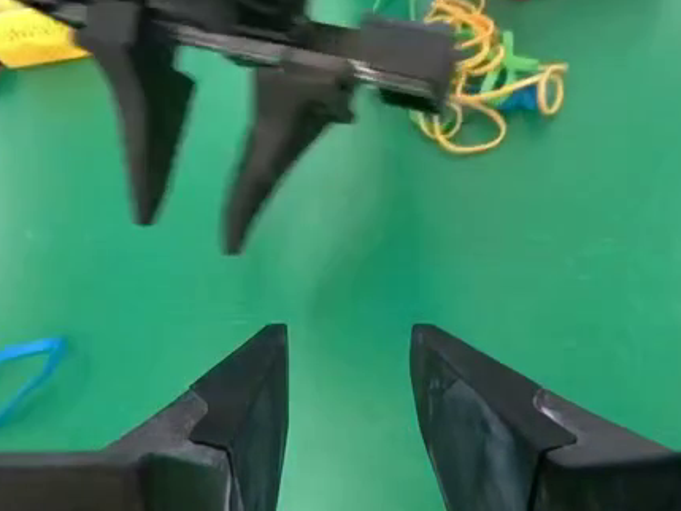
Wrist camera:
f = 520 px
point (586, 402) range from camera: 9 inches
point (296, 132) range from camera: 8 inches
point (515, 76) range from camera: 13 inches
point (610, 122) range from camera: 12 inches
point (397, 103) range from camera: 9 inches
